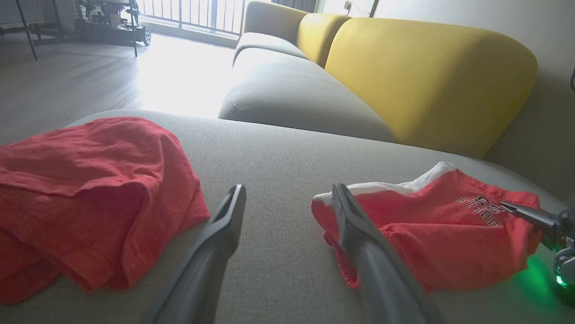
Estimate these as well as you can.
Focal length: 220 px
Taking depth into account, the yellow backrest at 427,76 and the shorts at 427,225 are 655 mm apart.
The estimated depth of the yellow backrest at 427,76 from the camera is 668 mm.
Judging by eye, point 172,168 is 205 mm from the camera.
